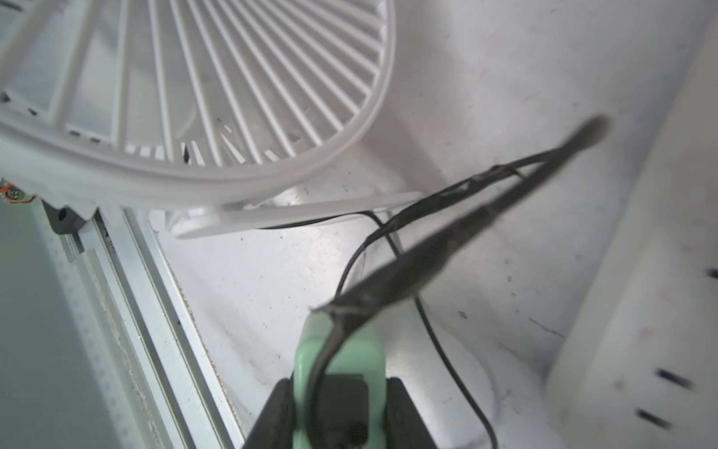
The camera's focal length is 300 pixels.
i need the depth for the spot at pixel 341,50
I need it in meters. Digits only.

0.091

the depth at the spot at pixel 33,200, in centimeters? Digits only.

21.4

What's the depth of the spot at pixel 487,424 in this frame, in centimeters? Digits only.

12.9

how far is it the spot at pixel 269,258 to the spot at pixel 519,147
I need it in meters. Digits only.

0.129

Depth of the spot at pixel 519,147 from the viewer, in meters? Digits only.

0.123

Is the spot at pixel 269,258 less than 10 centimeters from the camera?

no

